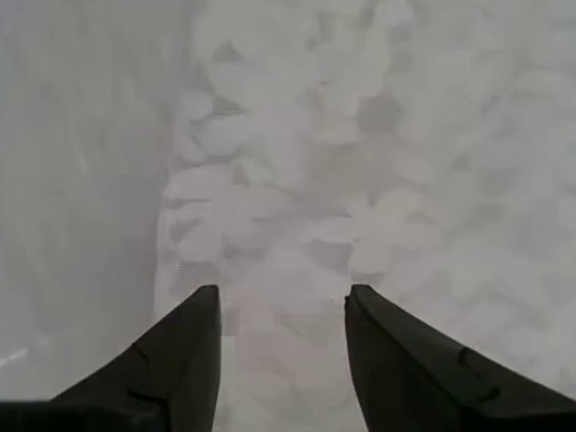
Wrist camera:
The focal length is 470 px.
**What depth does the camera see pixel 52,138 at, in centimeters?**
16.8

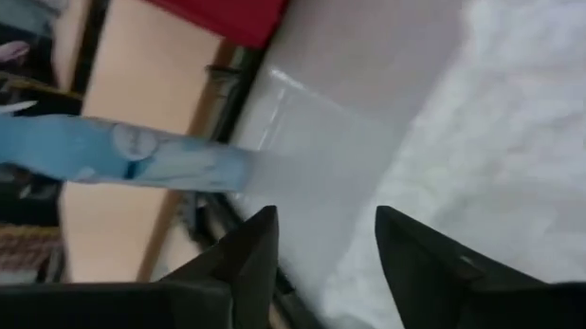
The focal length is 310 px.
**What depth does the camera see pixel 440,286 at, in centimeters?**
6.6

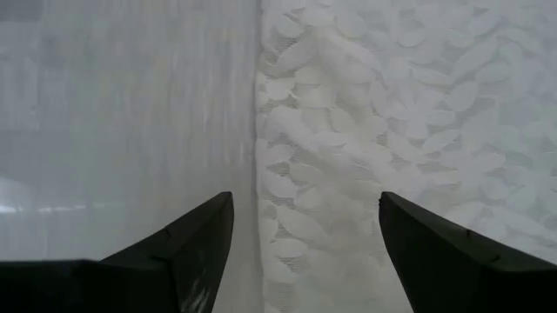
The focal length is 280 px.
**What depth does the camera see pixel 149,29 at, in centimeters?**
16.9

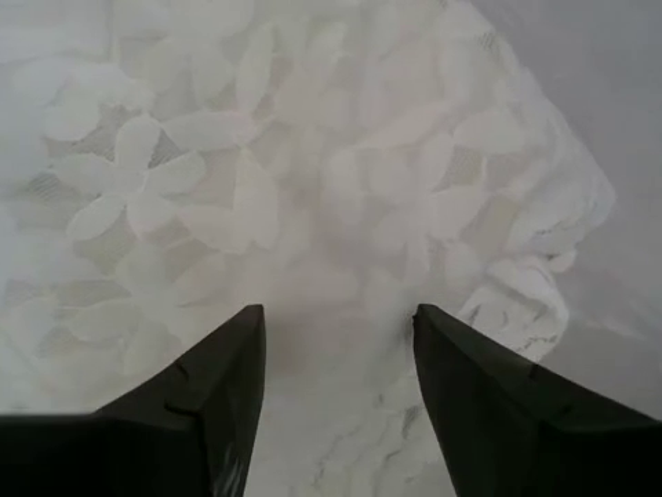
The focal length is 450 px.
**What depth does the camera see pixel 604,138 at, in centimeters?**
17.0

